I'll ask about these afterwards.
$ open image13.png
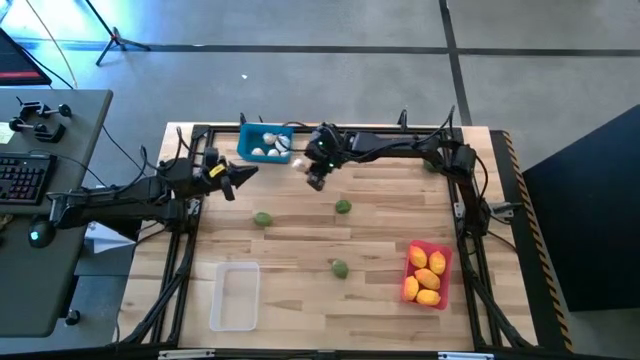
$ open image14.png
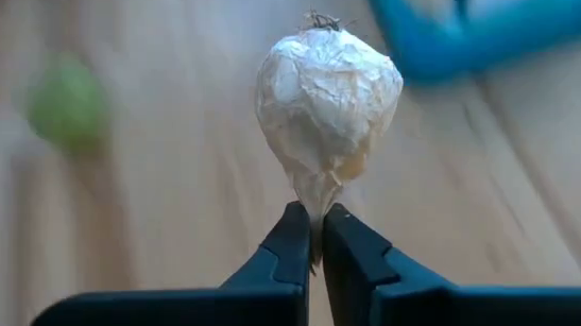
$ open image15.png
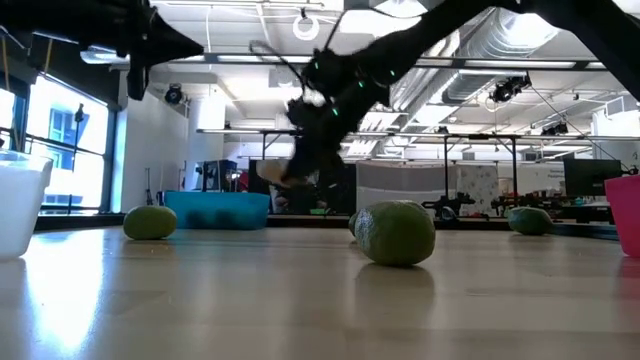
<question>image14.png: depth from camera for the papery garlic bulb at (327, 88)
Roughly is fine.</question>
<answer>9 centimeters</answer>
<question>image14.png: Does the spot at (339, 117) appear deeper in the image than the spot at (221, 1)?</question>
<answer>No</answer>
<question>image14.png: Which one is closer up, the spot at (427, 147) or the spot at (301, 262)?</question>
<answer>The spot at (301, 262)</answer>
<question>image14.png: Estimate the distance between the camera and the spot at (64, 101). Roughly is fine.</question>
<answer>21 centimeters</answer>
